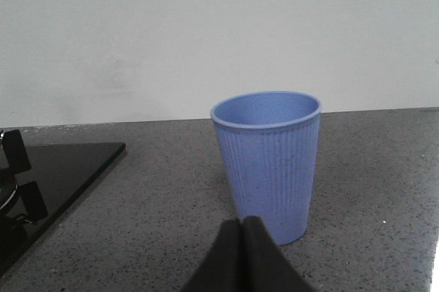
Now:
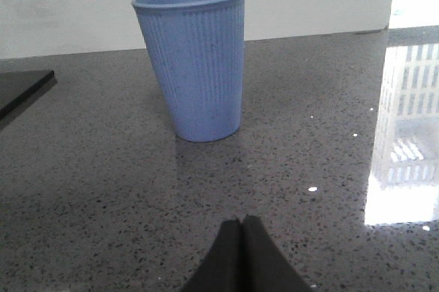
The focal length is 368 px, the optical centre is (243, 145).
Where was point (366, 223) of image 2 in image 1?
out of view
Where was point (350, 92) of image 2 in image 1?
[424, 190]
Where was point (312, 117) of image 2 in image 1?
[384, 222]
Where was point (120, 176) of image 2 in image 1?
hidden
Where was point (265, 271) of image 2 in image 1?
on the gripper
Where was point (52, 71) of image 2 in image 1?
[123, 144]
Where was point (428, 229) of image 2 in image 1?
out of view
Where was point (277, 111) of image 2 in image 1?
[345, 209]
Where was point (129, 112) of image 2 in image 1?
[194, 198]
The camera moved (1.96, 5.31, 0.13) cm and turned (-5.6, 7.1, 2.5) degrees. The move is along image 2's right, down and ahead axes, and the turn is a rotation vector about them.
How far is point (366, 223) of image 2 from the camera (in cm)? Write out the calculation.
In image 1: out of view, so can't triangulate
Depth ≈ 20.5 cm
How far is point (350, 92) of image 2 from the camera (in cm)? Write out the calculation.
In image 1: (424, 190)
Lens distortion: small
Without the rotation = (424, 190) rotated by (5.6, -7.1, -2.5) degrees = (370, 146)
Parallax in y = 146 - 92 = 54 px
Pixels from centre = 146 - 145 = 1 px
Depth = (focal length · move down - pixels from centre · move ahead) / parallax = (368 · 5.31 - 1 · 0.13) / 54 = (1954.08 - 0.13) / 54 = 1953.95 / 54 = 36.2 cm
